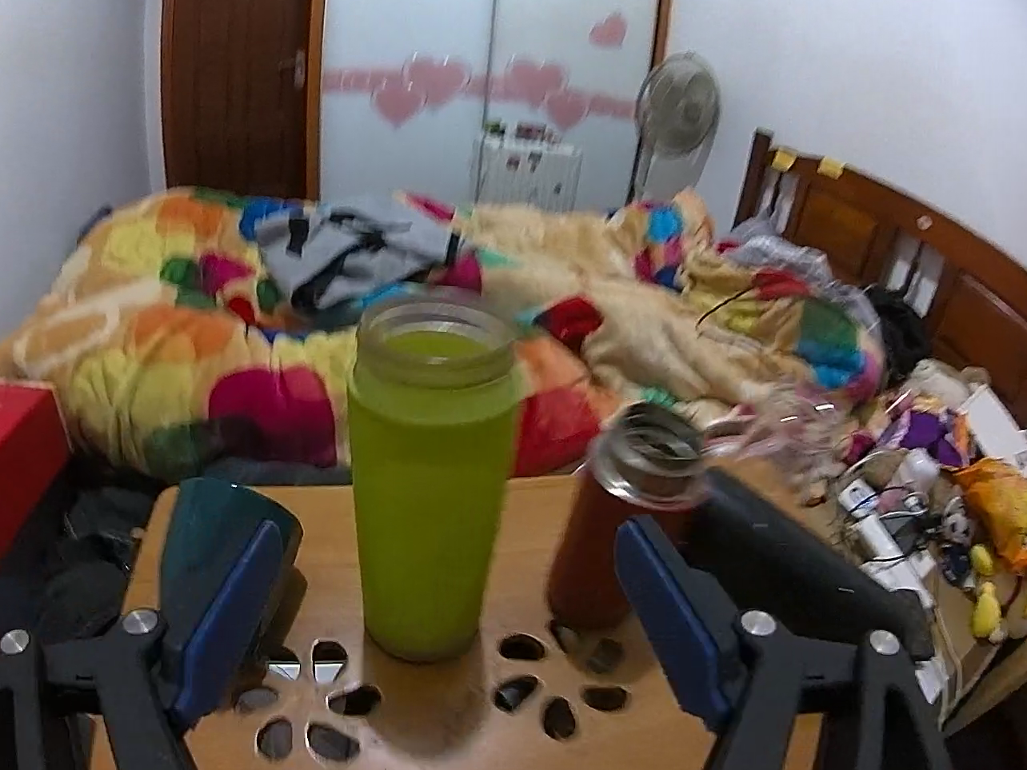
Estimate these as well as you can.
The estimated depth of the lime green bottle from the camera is 14.5cm.
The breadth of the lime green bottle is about 5.4cm.
